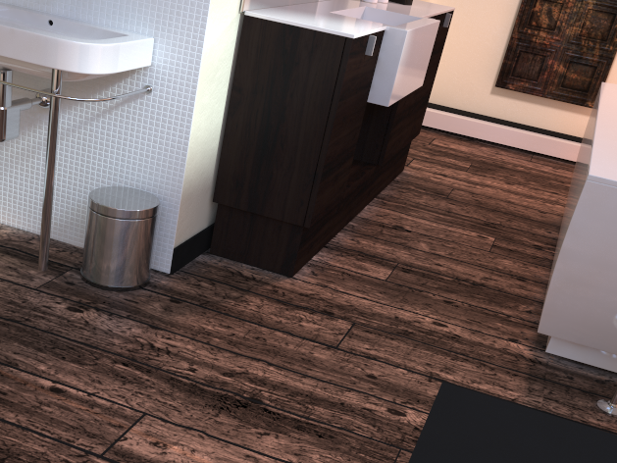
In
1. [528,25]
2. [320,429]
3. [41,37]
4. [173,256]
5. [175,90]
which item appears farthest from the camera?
[528,25]

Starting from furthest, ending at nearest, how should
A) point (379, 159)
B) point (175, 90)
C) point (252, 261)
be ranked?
point (379, 159)
point (252, 261)
point (175, 90)

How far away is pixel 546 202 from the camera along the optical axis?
15.0ft

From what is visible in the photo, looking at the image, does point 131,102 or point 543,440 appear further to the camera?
point 131,102

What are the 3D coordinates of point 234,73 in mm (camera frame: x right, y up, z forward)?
(-240, 514, 2862)

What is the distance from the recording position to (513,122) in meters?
5.80

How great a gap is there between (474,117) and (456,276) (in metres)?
2.60

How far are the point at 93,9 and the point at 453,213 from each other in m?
2.04

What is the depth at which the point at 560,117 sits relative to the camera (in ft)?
18.7

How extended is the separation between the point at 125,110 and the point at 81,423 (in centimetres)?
111

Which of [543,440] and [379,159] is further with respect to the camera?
[379,159]

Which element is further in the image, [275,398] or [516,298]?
[516,298]

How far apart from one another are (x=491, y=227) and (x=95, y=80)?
2.02 m

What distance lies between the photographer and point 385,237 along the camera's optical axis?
3.62m

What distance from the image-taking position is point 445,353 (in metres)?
2.71

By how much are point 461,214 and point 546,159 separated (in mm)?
1670

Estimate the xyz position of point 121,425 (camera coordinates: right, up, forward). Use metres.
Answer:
(-0.45, -0.46, 2.04)

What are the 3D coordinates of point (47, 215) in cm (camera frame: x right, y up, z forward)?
(-78, 5, 258)

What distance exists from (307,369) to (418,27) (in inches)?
56.1

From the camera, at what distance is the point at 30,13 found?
269 cm

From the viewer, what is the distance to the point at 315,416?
2232 mm

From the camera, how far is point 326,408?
89.6 inches

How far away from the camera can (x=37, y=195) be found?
2.96 metres
